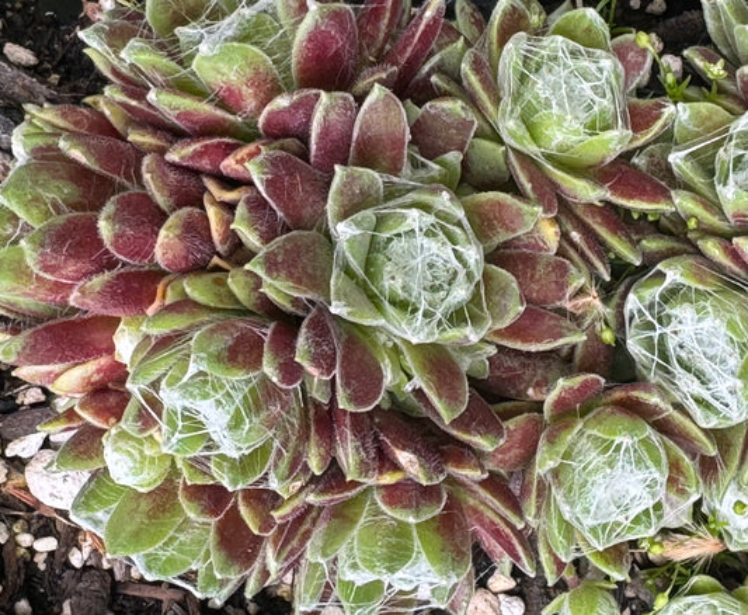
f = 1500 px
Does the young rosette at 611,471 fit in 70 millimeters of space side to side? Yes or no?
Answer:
Yes
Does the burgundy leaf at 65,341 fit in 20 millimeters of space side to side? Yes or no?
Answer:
Yes
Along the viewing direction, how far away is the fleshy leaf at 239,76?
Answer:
275 millimeters
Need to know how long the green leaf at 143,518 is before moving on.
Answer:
18 millimeters
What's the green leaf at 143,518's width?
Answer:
11 millimeters
